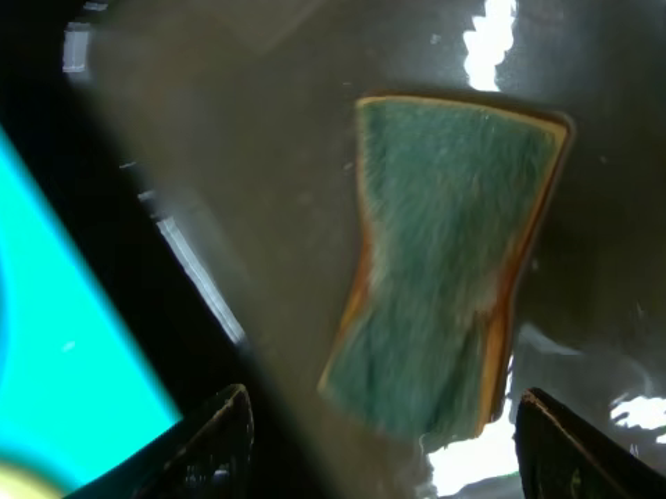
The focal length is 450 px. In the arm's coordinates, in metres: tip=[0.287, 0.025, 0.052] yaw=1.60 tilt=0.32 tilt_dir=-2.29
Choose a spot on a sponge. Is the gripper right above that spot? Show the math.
Sponge: at (448, 304)
Where the gripper would land: (410, 345)
Error right in the picture ≈ 0.010 m
Error up in the picture ≈ 0.013 m
Picture right, in the arm's axes = (cos(yaw), sin(yaw)) = (cos(1.60), sin(1.60)) = (-0.029, 1.000)
Picture up, in the arm's axes = (-sin(yaw), cos(yaw)) = (-1.000, -0.029)
Move = error right * picture right + error up * picture up = 0.010 * (-0.029, 1.000) + 0.013 * (-1.000, -0.029) = (-0.013, 0.010) m
Goal = tip + move = (0.287, 0.025) + (-0.013, 0.010) = (0.274, 0.035) m
Distance to move = sqrt((-0.013)^2 + 0.010^2) = 0.016 m
Lined up (within 0.02 m)? 0.016 < 0.02, so yes
